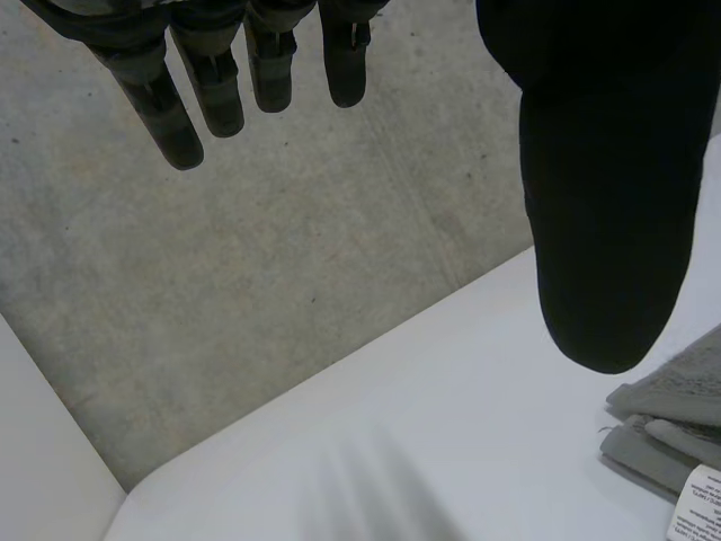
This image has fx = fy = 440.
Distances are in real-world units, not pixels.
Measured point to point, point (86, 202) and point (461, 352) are 0.52 m apart.
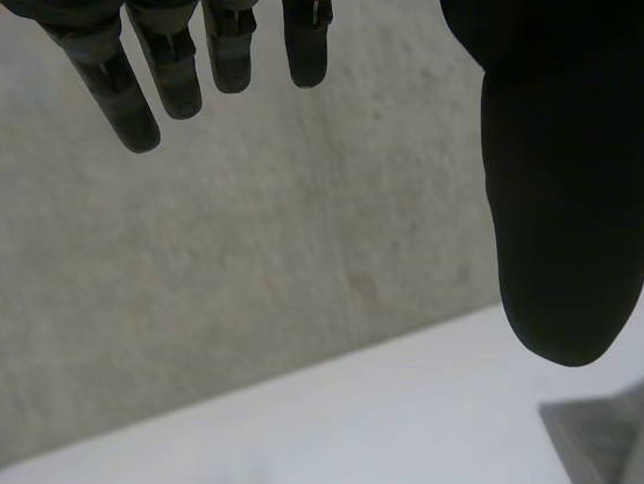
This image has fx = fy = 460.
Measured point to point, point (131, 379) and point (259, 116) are 0.42 m apart.
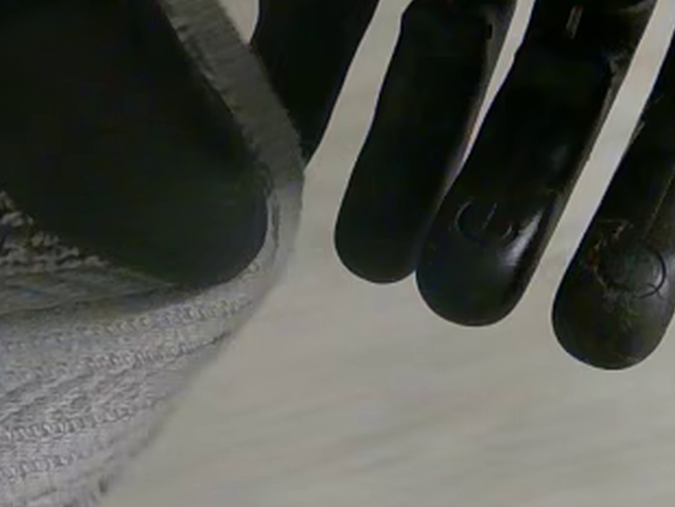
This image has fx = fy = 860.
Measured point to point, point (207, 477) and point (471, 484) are 0.16 m apart.
